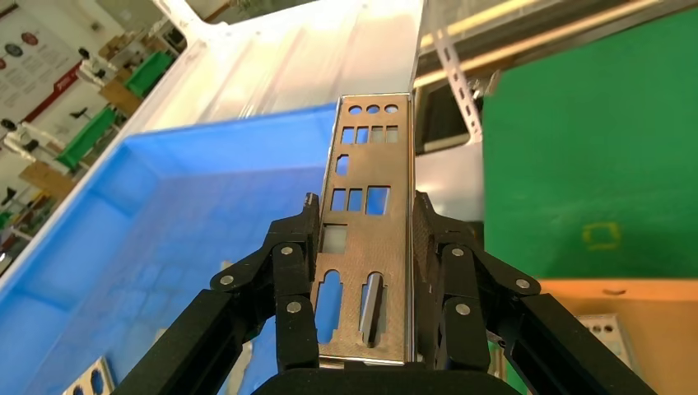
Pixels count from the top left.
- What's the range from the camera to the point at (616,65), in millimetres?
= 610
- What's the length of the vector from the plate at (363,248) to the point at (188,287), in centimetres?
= 28
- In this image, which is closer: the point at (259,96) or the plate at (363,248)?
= plate at (363,248)
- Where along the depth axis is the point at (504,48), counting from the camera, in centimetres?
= 90
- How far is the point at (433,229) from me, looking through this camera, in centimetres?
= 14
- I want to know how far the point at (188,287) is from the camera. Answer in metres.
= 0.37
